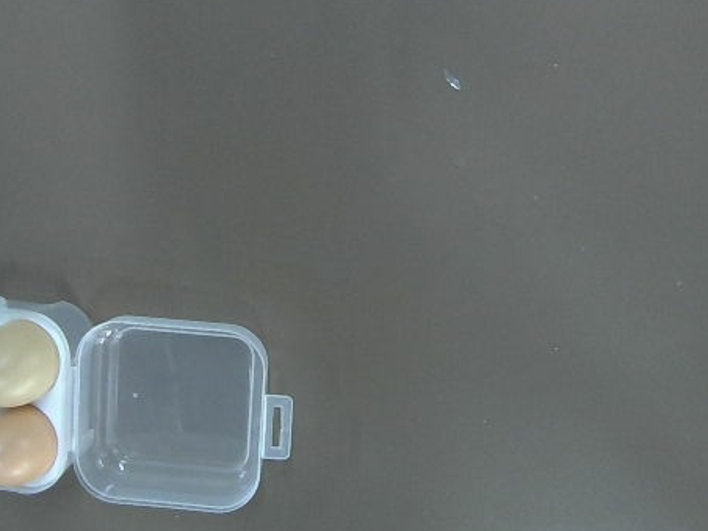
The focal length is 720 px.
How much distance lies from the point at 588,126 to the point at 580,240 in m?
0.06

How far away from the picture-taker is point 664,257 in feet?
1.22

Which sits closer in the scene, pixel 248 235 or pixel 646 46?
pixel 646 46

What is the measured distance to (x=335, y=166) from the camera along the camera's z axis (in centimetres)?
38.5

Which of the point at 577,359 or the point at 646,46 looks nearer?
the point at 646,46

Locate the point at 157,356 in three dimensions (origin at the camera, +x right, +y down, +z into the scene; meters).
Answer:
(-0.111, 0.051, 0.412)

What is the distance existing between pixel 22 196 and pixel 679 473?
0.39 meters

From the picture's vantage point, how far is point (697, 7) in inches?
13.73

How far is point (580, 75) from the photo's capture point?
0.36 m

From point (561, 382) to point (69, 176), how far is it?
0.29 metres

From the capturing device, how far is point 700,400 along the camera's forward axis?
0.38 metres

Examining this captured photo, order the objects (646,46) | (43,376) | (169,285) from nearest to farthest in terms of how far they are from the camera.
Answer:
(646,46)
(43,376)
(169,285)

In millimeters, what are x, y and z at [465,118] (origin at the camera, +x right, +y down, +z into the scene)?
(58, -76, 372)

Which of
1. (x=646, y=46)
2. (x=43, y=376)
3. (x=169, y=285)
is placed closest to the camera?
(x=646, y=46)

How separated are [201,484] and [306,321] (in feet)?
0.36

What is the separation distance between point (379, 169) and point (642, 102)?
5.37 inches

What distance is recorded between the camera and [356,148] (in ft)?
1.25

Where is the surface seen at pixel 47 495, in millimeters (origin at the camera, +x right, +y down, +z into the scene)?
(-184, 138, 442)

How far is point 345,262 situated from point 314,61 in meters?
0.11

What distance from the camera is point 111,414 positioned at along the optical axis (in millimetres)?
417

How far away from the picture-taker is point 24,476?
383mm

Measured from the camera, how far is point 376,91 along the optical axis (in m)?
0.38

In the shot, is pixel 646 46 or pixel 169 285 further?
pixel 169 285
